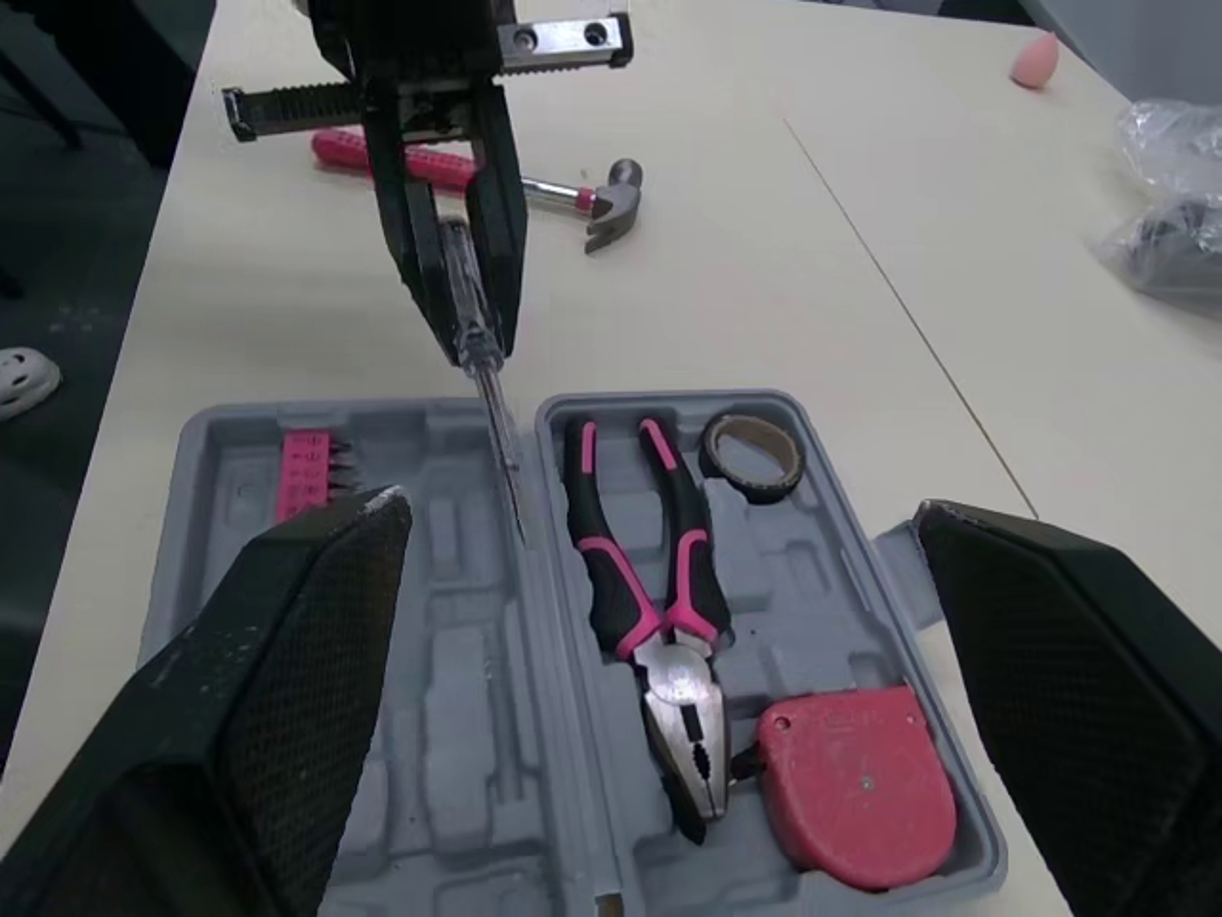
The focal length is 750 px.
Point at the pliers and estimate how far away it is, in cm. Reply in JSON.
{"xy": [669, 644], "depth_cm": 25.3}
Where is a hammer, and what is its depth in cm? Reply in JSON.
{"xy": [613, 205], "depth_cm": 41.2}
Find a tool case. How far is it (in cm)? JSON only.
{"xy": [510, 797], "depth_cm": 21.4}
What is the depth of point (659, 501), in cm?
29.5
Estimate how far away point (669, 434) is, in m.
0.31
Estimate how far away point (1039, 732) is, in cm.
7.5
